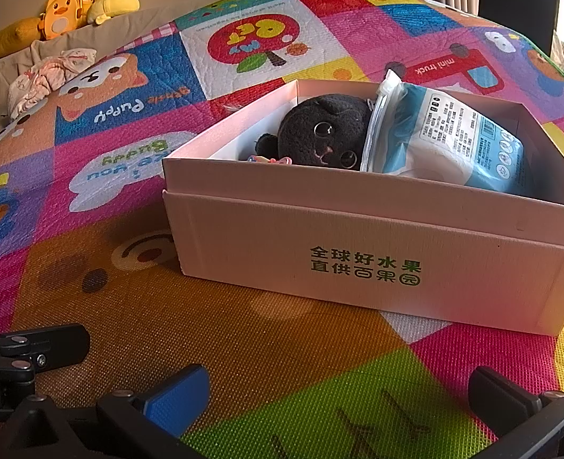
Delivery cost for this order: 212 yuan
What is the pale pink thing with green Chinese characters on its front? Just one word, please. Box
How far from the camera would you say the blue-and-white sealed packet at [455, 145] is? Answer in inches. 7.5 in.
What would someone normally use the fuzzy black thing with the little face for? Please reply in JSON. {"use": "playing with or cuddling"}
Between the black plush toy at [325, 137] and the open pale cardboard box at [386, 262], what's the distance? Answer in inches. 3.4 in.
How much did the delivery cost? 212 yuan
Taking the open pale cardboard box at [386, 262] as the closer one, how much farther is the black plush toy at [325, 137]? Answer in inches. 2.0 in.
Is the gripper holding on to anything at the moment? No, nothing
